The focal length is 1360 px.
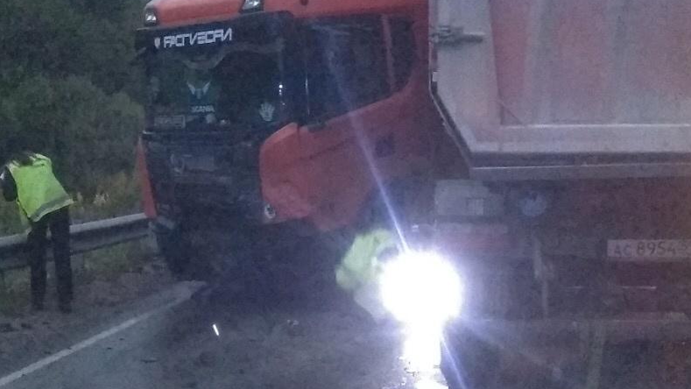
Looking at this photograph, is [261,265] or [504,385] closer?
[504,385]

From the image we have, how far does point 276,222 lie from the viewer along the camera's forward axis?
11870 mm

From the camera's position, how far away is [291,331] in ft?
37.4

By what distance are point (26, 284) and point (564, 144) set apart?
7534 millimetres

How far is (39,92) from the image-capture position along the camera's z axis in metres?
42.8

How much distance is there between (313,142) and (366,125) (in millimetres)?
608

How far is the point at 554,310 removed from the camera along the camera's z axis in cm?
809

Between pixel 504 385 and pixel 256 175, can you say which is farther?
pixel 256 175

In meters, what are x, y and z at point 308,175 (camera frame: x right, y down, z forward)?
(-0.32, -0.16, 11.87)

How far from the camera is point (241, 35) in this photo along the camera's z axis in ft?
39.5

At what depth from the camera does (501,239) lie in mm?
7926

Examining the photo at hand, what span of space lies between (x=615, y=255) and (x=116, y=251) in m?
10.2

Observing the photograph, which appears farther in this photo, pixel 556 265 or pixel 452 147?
pixel 452 147

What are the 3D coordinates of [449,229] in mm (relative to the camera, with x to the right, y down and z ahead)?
(606, 208, 7928)

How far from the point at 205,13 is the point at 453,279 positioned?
5.38 meters

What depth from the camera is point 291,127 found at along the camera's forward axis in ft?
38.5

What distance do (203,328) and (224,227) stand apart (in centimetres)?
144

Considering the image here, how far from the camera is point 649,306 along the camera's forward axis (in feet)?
26.7

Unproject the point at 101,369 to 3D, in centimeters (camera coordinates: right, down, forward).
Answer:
(-174, 124, 960)

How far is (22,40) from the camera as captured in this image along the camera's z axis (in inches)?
2122

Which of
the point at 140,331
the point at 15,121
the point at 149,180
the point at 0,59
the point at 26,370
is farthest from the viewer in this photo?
the point at 0,59

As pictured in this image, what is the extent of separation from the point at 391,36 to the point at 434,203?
458 cm

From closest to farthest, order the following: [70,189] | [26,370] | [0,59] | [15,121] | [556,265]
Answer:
[556,265]
[26,370]
[70,189]
[15,121]
[0,59]
